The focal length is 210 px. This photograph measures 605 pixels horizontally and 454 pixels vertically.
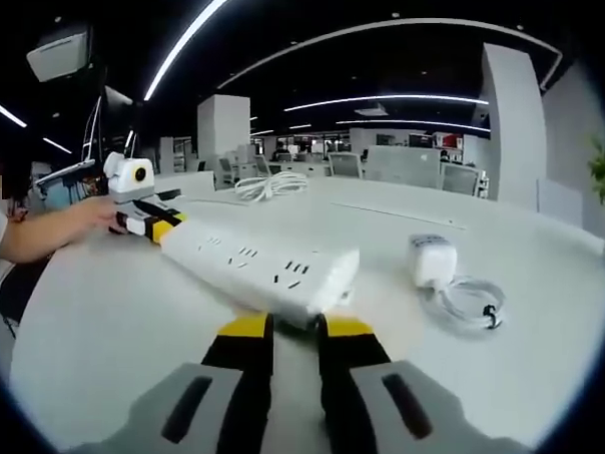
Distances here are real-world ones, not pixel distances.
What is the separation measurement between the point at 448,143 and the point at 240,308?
5151mm

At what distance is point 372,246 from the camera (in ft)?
0.80

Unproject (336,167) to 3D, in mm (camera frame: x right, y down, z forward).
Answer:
(422, -737, 2557)

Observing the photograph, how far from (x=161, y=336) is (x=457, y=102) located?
5.25 m

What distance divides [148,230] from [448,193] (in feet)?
2.87

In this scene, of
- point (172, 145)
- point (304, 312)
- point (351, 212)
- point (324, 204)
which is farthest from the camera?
point (172, 145)

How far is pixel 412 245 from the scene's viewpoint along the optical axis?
16.8 centimetres

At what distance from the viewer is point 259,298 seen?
131 mm

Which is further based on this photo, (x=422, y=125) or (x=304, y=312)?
(x=422, y=125)

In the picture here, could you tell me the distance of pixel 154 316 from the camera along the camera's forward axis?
0.12 metres

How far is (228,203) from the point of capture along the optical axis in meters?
0.49

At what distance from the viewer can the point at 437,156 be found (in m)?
0.95

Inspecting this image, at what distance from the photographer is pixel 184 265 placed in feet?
0.62

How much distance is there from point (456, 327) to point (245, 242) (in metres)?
0.18

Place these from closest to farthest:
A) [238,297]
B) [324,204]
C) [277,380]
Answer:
[277,380] → [238,297] → [324,204]

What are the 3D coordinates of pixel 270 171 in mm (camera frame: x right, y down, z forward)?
(-521, -916, 3414)

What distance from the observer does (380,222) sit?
0.33 metres

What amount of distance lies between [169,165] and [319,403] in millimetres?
6267

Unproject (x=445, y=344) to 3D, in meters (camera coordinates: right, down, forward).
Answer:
(0.089, 0.073, 0.094)

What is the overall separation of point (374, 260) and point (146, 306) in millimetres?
216

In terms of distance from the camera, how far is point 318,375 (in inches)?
3.48

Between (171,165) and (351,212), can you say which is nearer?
(351,212)

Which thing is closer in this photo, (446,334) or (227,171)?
(446,334)
